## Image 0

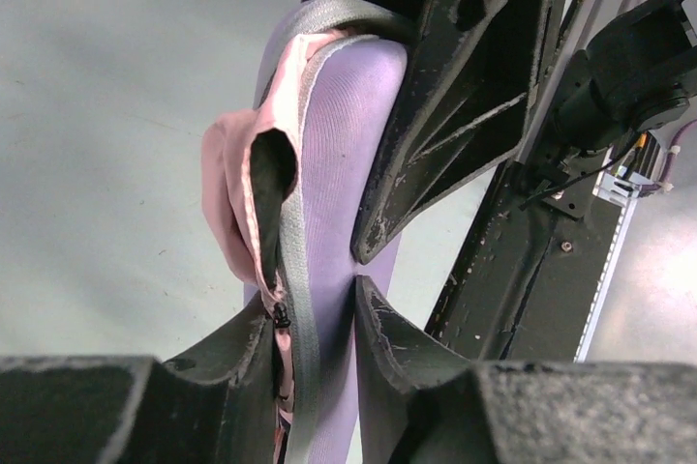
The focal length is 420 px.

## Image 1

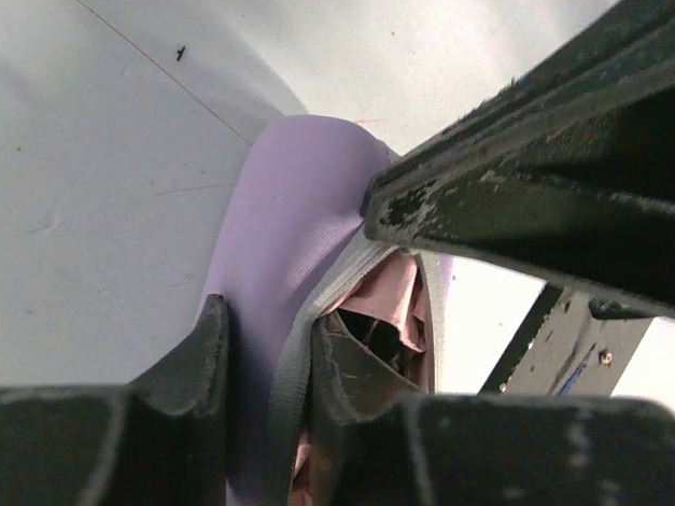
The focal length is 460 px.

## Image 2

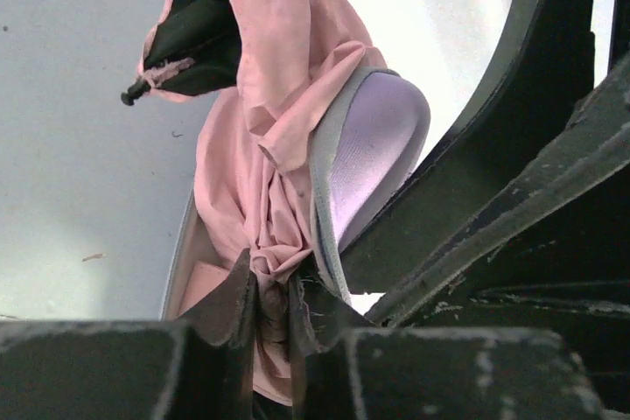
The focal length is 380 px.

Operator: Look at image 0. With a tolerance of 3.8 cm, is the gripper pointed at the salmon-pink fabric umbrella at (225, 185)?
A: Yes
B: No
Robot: B
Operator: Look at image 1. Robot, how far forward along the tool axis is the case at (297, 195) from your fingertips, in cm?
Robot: 1.9 cm.
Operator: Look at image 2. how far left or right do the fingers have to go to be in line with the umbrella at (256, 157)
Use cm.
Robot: 0.6 cm left.
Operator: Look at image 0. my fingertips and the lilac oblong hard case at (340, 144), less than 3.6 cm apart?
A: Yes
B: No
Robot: B
